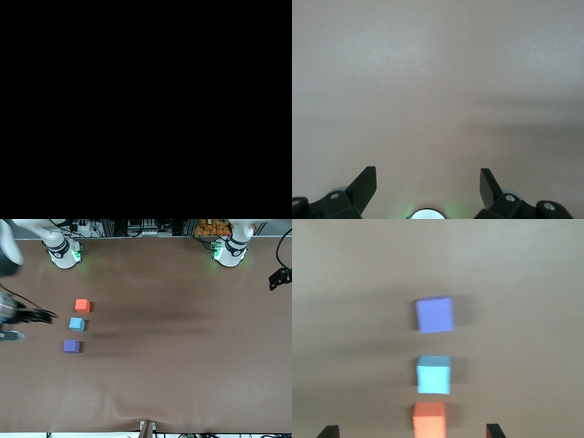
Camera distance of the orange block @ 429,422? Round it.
52 cm from the camera.

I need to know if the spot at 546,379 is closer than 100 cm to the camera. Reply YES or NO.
YES

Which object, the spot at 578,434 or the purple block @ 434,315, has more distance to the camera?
The spot at 578,434 is farther.

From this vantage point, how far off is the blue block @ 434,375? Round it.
Depth: 50 cm.

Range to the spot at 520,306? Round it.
51 cm from the camera.

